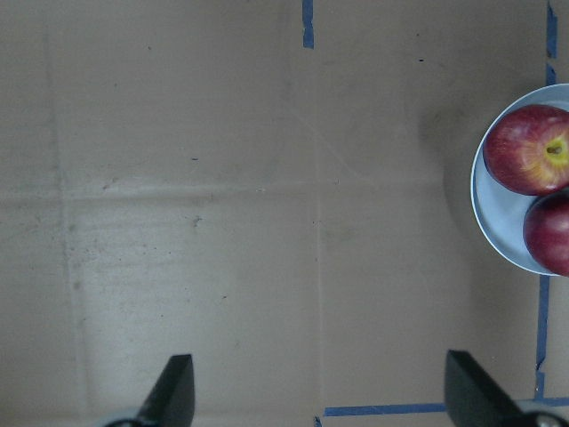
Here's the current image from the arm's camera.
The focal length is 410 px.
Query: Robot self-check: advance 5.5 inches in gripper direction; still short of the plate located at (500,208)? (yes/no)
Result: yes
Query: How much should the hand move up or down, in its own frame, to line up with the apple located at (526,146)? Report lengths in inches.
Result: Go 3.7 inches up.
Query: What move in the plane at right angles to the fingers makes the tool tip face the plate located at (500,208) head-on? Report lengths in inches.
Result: You'd go 7.8 inches right and 1.5 inches up.
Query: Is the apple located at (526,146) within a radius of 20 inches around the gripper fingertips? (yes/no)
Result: yes
